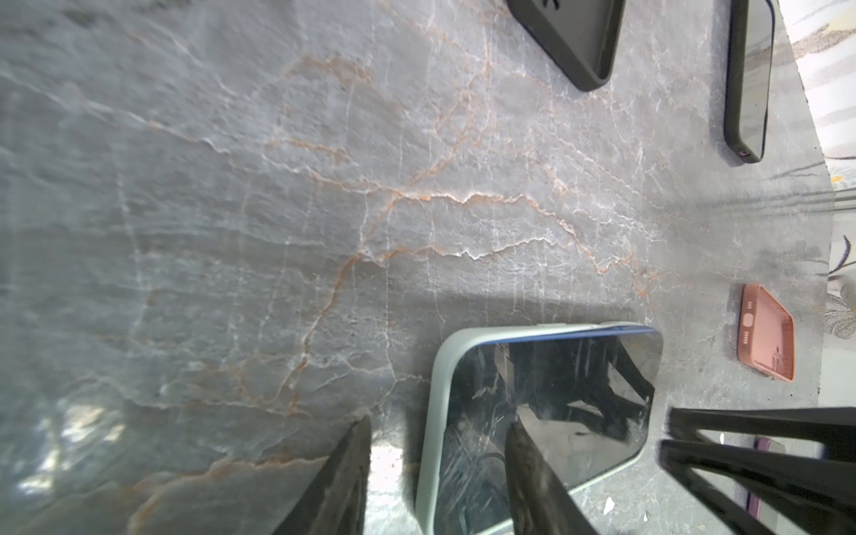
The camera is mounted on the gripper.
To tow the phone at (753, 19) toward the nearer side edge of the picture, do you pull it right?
yes
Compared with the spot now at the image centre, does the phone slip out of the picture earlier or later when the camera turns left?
earlier
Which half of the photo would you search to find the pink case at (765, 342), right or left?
right
